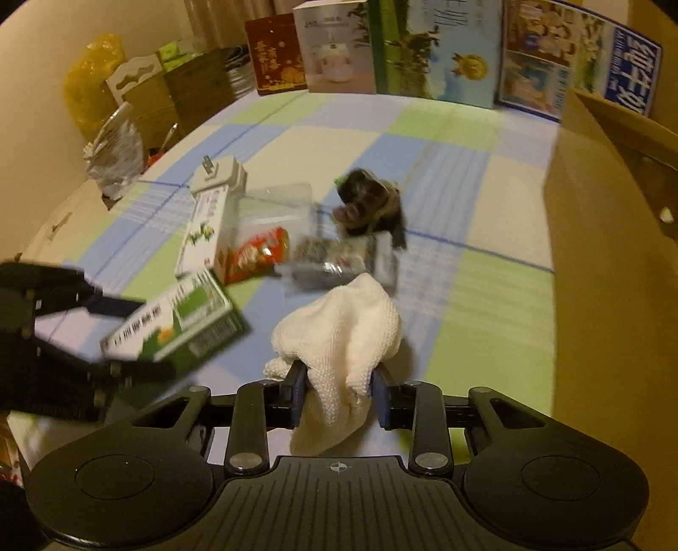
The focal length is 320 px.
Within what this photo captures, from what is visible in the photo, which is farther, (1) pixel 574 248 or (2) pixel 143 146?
(2) pixel 143 146

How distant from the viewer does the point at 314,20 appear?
1.281 feet

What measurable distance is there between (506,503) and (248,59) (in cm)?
166.2

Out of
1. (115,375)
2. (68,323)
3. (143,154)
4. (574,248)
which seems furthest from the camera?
(143,154)

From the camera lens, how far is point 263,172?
36.8 centimetres

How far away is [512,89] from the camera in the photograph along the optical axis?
396 millimetres

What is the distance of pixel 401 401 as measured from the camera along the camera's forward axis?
9.9 centimetres

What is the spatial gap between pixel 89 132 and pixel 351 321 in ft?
5.657

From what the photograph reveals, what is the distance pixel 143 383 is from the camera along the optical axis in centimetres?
16.9

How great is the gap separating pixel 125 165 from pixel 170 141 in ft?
0.650

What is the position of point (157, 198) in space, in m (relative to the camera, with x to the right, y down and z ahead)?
(-0.255, -0.134, 0.382)

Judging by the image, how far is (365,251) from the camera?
239 mm

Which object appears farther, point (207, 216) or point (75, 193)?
point (75, 193)

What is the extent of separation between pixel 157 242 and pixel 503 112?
548 millimetres

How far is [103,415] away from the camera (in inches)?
4.98

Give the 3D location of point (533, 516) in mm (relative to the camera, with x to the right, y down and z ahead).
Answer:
(33, 38, 36)

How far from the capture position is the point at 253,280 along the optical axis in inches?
10.45

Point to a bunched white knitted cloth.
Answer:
(339, 331)
